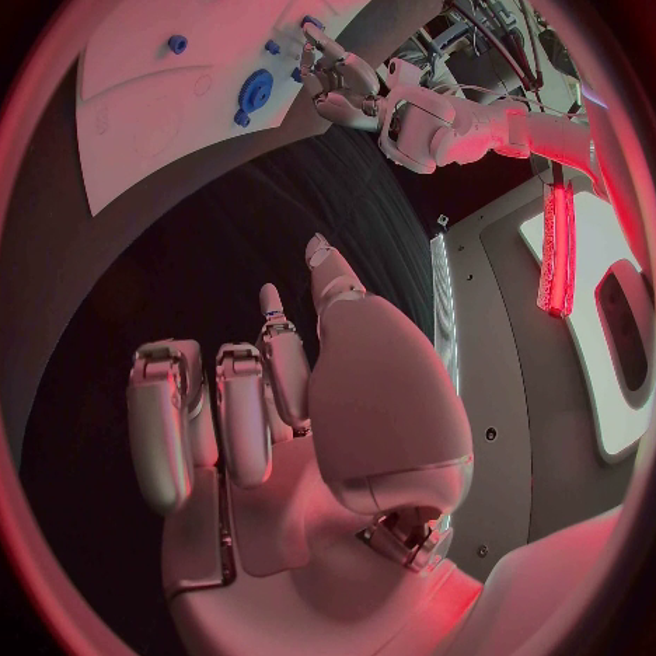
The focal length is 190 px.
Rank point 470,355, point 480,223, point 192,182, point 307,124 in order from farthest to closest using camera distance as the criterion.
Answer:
point 480,223
point 470,355
point 307,124
point 192,182

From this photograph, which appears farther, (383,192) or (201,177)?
(383,192)

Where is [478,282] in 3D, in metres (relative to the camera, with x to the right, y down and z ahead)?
(1.589, -0.377, 1.607)

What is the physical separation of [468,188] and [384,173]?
1.335 m

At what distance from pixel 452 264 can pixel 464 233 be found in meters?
0.547

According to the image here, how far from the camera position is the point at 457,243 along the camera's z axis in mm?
2167

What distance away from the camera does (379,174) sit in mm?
1892

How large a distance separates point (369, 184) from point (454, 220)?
1777 mm

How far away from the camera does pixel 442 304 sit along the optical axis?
1.871 m

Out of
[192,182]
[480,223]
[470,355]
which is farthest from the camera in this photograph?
[480,223]

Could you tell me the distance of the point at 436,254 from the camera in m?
2.413

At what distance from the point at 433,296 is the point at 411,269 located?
56.0 cm

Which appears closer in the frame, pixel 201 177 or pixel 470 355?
pixel 201 177

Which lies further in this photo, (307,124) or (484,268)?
(484,268)

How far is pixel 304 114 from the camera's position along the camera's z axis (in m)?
0.383

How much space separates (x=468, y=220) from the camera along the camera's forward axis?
218.6 cm

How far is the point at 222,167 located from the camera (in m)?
0.278

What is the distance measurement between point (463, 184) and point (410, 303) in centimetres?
201.4

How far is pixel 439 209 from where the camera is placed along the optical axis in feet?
7.824

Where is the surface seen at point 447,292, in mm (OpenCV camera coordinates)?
(1369, -322, 1898)

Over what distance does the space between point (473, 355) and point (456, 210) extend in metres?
2.031

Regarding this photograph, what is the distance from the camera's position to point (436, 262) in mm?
2321

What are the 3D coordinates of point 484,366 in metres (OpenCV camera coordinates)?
(1.231, 0.245, 1.186)
